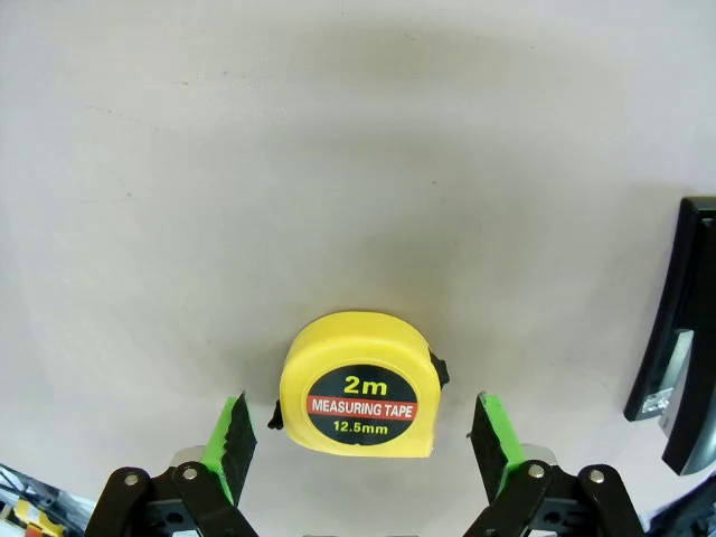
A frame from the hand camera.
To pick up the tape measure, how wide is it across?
5.5 cm
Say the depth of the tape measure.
13.4 cm
